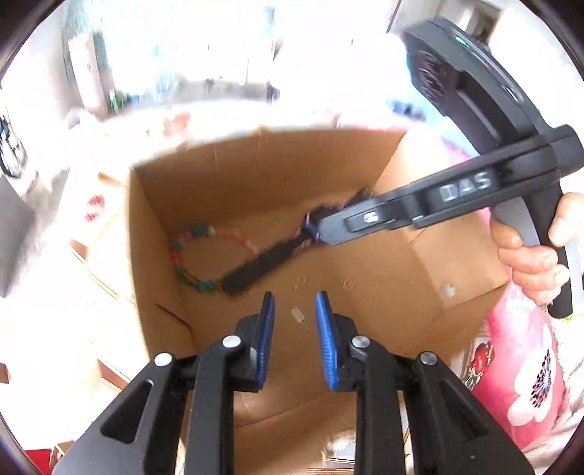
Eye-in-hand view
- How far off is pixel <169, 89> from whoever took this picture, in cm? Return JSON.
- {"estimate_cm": 126}
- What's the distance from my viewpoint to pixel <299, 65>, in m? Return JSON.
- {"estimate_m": 0.57}
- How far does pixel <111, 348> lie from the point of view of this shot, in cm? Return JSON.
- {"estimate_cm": 17}
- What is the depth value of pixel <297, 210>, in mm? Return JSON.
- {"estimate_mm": 283}
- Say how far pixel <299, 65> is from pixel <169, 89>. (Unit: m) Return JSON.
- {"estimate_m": 1.38}
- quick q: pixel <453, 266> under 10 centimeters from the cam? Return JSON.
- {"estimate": false}
